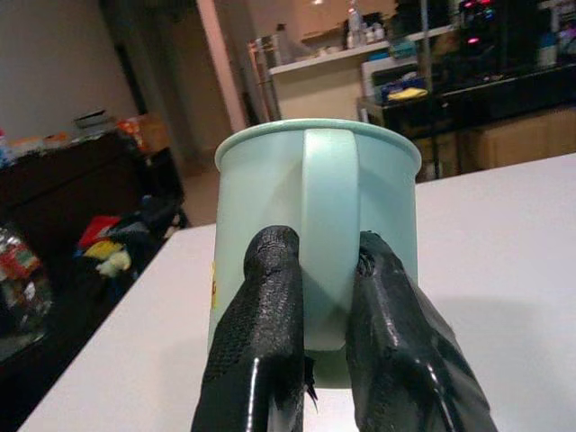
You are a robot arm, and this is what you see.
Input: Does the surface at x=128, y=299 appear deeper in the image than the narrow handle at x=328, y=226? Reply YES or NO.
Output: YES.
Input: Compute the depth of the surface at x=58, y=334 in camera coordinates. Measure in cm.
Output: 90.2cm.
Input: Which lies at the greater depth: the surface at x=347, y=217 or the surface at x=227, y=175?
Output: The surface at x=227, y=175.
